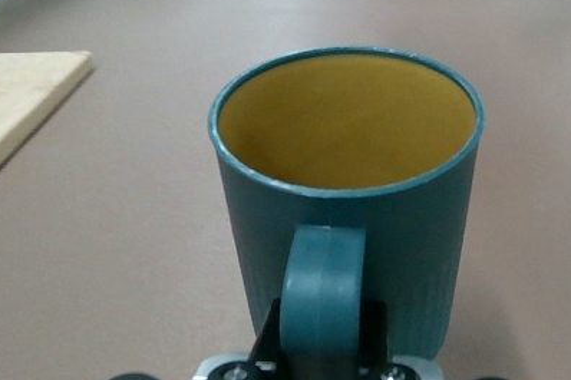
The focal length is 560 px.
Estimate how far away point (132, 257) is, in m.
0.296
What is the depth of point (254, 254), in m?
0.158
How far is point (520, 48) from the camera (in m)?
0.629
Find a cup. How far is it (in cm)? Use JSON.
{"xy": [346, 145], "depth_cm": 20.8}
